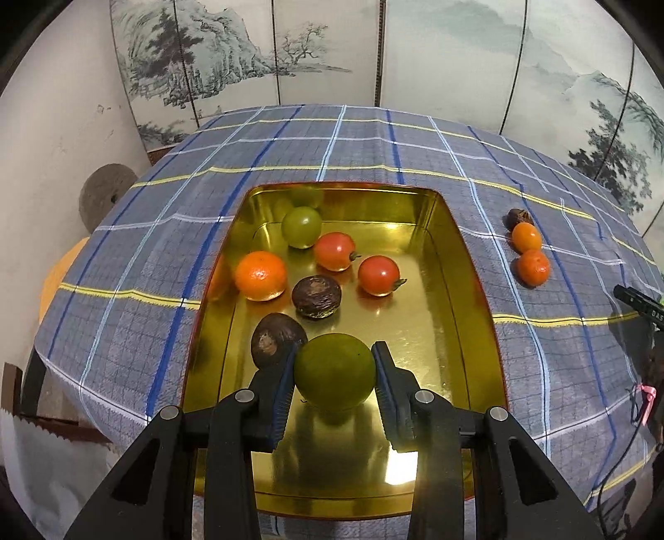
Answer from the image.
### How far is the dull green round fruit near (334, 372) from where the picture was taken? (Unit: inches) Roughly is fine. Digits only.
4

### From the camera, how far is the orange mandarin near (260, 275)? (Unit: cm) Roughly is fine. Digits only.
18

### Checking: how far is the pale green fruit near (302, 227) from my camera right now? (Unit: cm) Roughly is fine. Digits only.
21

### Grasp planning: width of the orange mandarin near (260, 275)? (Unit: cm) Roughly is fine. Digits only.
4

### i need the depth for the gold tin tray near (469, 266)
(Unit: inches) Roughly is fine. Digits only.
6

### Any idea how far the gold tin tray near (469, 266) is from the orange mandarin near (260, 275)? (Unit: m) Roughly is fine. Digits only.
0.15

